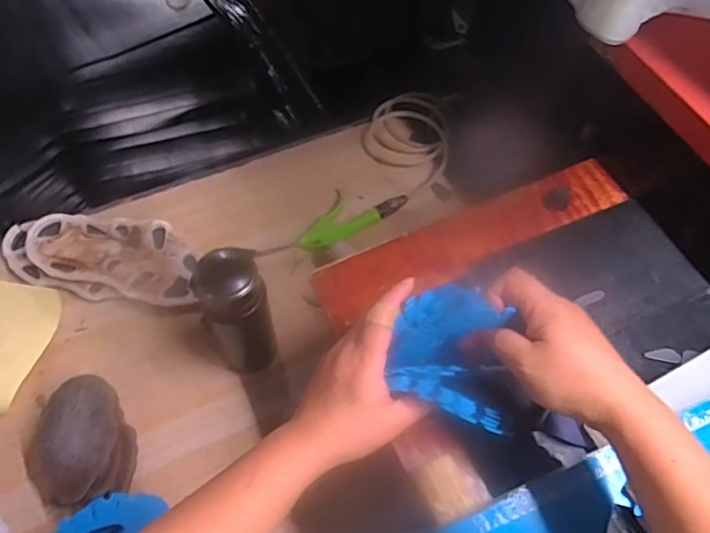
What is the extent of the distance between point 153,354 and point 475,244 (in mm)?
462

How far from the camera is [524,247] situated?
526mm

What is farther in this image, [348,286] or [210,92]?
[210,92]

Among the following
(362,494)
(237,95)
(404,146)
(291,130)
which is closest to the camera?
(362,494)

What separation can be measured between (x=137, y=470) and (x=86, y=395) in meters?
0.11

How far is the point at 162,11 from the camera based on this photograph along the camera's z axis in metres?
1.02

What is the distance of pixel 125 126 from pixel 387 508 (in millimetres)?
788

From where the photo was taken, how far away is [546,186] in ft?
1.87

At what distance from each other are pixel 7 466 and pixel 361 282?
1.668ft

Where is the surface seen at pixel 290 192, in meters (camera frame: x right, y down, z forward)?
(-0.105, -0.121, 0.868)

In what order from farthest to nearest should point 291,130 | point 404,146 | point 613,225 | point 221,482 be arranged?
point 291,130 → point 404,146 → point 613,225 → point 221,482

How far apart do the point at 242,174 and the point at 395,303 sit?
0.58m

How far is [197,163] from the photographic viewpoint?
1034 millimetres

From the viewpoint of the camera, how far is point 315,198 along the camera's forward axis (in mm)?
864

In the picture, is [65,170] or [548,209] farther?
[65,170]

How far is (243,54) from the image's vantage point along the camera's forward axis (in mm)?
1016

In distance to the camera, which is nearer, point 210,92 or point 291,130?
point 210,92

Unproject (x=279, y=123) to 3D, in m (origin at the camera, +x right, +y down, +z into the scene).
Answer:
(-0.162, -0.306, 1.144)

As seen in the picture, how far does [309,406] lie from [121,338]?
45.0 cm

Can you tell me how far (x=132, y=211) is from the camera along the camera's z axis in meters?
0.81

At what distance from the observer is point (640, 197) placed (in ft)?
1.99

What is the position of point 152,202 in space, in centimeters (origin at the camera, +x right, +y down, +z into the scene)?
(-32.0, -10.1, 84.0)

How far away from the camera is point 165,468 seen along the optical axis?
0.65 metres
